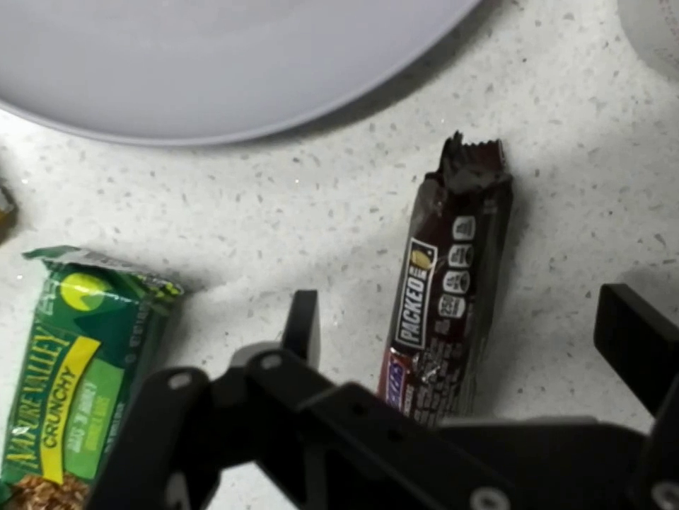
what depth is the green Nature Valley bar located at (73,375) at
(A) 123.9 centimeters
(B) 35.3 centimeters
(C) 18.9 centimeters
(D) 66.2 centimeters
C
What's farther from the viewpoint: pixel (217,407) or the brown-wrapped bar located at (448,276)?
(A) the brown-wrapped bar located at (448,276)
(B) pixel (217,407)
A
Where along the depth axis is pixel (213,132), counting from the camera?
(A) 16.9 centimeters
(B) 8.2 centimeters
A
